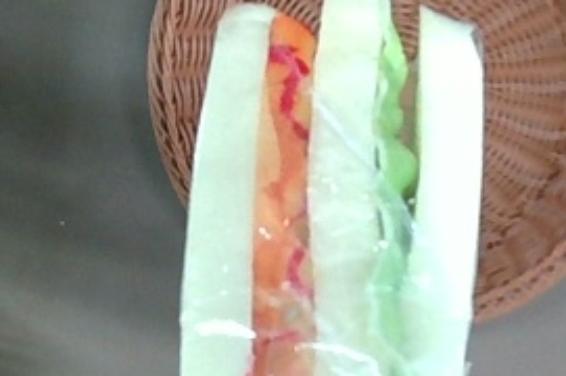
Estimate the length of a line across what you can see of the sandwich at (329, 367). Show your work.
Physical size ≈ 4.1 cm
Endpoints: (180, 361), (464, 374)
Size in the image = √((464 − 180)² + (374 − 361)²) = 284 px
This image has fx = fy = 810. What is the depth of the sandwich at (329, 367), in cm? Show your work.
Depth = focal length × physical size ÷ size in the image = 810 × 4.1 ÷ 284 = 11.7 cm
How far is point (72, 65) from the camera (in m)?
0.54
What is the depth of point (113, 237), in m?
0.57
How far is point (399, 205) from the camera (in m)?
0.12
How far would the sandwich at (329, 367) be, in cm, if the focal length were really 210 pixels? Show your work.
Depth = focal length × physical size ÷ size in the image = 210 × 4.1 ÷ 284 = 3.0 cm
